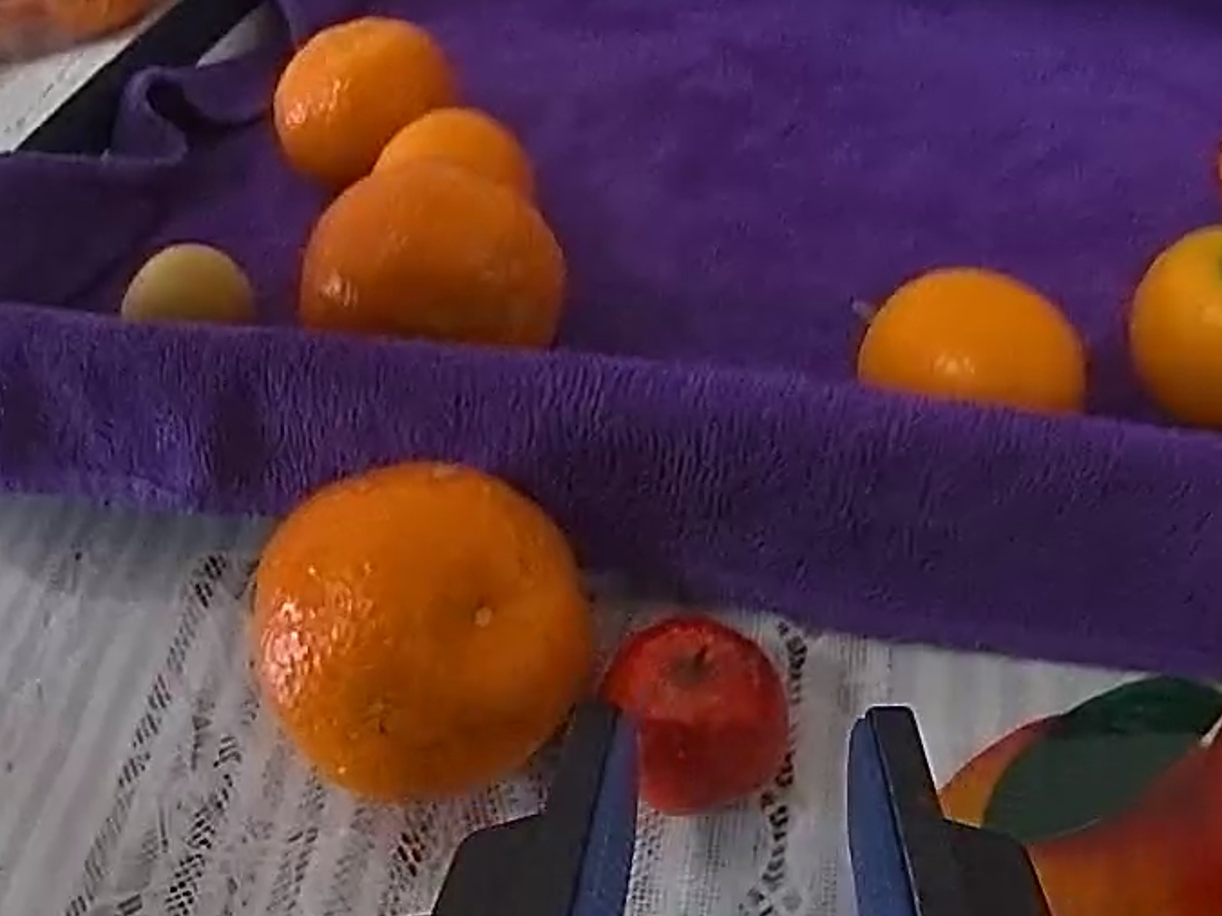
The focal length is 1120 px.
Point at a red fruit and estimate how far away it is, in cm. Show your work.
Location: (705, 697)
Endpoints: (666, 620), (735, 799)
Span in pixels = √((735 − 666)² + (799 − 620)²) = 192 px
Real span ≈ 2.4 cm
Depth = focal length × real span / span in pixels = 1120 × 2.4 / 192 = 14.0 cm
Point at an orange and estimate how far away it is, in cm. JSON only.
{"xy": [413, 609], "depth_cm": 12.2}
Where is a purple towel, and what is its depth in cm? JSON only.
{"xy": [775, 102], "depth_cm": 25.2}
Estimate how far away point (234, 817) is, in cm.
14.0
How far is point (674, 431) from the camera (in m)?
0.141
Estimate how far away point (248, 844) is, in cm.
13.7
